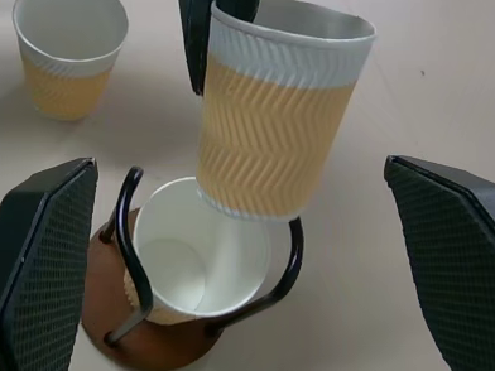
Does the paper cup seen at 277,114 measure wider than 10 cm across?
(A) No
(B) Yes
Answer:
(A)
Tell me how long the paper cup seen at 277,114 is, end to end.
(A) 5 cm
(B) 3 cm
(C) 10 cm
(D) 2 cm
Answer:
(C)
